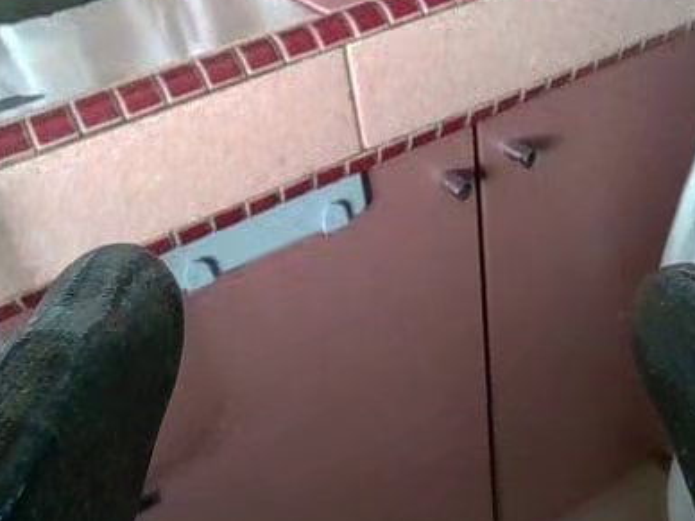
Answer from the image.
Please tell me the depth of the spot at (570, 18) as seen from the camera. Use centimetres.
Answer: 41.6cm.
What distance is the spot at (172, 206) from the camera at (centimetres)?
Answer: 36.1cm.
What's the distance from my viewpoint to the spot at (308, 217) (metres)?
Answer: 0.464m.
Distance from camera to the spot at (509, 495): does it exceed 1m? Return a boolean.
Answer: False
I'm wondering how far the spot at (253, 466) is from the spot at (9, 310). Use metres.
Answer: 0.276m.
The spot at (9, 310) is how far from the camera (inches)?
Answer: 13.6in.
